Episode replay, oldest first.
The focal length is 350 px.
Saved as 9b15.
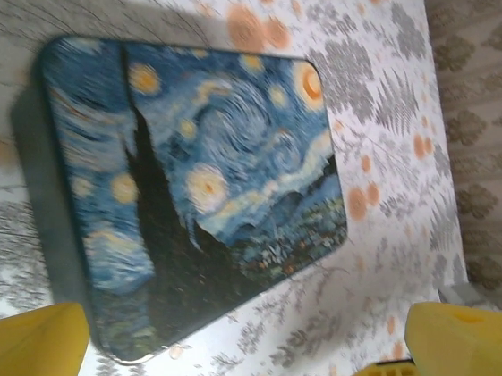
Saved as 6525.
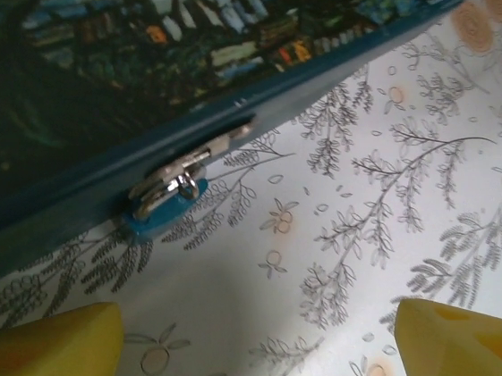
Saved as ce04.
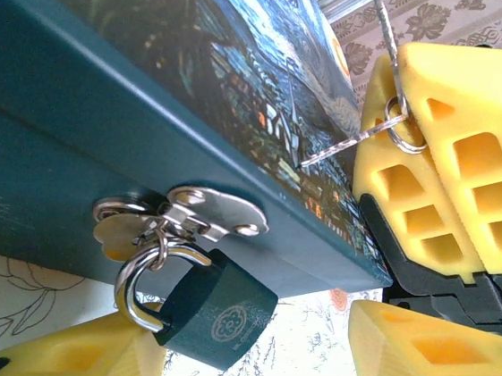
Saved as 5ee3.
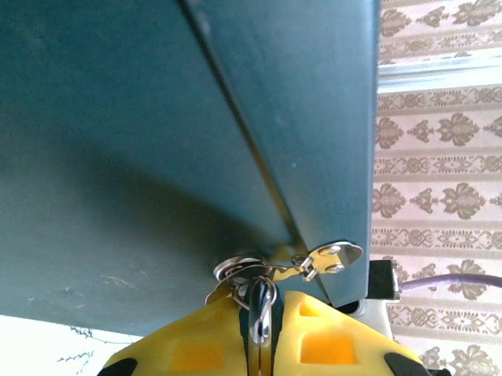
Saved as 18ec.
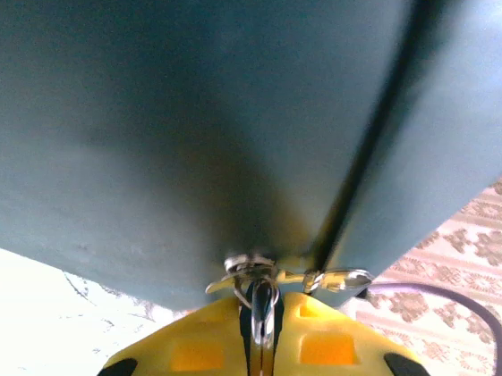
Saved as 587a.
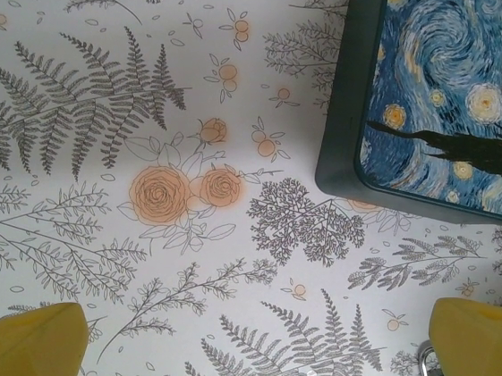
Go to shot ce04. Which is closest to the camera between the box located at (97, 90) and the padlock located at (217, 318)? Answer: The box.
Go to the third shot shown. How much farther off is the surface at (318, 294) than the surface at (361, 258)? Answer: 15.4cm.
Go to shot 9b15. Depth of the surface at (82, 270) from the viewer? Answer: 12.5cm.
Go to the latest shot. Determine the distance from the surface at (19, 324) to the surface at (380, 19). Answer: 20.2cm.
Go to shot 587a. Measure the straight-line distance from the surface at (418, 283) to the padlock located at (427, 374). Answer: 6.4cm.
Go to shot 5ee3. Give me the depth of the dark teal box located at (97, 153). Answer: 4.5cm.
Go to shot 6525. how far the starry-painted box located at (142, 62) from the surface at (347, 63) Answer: 3.9cm.
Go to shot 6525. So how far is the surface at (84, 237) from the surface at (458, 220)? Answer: 17.1cm.
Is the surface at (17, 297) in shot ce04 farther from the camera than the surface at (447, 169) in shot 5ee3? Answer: No.
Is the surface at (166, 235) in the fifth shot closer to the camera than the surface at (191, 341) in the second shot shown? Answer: Yes.
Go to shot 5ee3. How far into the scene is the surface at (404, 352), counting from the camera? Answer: 6.4cm.
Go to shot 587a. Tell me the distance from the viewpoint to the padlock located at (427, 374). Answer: 24.6cm.
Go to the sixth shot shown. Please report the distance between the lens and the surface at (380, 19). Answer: 18.5cm.
